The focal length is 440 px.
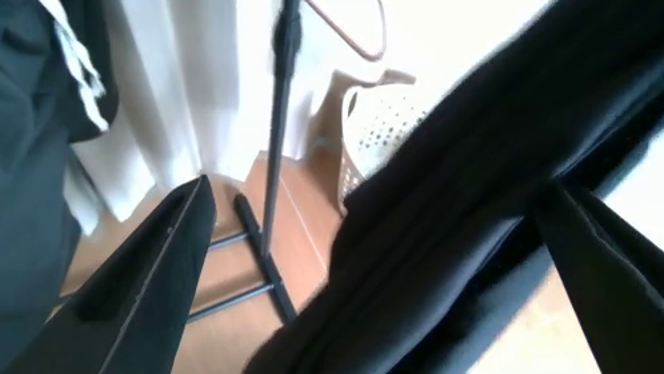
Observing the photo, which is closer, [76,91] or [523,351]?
[76,91]

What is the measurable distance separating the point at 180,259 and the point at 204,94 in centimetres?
89.8

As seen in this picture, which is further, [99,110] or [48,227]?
[99,110]

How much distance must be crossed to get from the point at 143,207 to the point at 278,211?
35.9 centimetres

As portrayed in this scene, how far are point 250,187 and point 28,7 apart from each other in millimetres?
971

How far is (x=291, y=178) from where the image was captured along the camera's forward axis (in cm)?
133.2

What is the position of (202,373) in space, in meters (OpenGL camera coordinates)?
(-0.310, -0.444, -1.033)

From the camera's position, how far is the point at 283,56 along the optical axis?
536 millimetres

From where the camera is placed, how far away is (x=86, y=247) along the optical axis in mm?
1109

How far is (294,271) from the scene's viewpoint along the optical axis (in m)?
1.192

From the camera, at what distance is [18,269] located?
36.0 cm

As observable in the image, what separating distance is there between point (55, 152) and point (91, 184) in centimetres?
61.0

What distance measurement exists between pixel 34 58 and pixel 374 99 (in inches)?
35.25

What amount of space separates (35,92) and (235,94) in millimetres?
583

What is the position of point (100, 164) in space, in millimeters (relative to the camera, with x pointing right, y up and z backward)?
(-484, 46, -935)

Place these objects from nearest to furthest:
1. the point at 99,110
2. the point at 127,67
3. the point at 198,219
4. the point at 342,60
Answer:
the point at 198,219
the point at 99,110
the point at 127,67
the point at 342,60

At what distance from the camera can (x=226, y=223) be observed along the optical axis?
1219 mm

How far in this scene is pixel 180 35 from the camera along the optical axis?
2.737ft

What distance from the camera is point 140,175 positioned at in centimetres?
110.8

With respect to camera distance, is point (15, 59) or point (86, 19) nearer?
point (15, 59)

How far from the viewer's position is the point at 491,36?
50.88 inches

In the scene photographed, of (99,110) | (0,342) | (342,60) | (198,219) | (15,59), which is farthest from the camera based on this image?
(342,60)

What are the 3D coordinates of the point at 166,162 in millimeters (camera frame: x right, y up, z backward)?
(-390, 58, -1048)
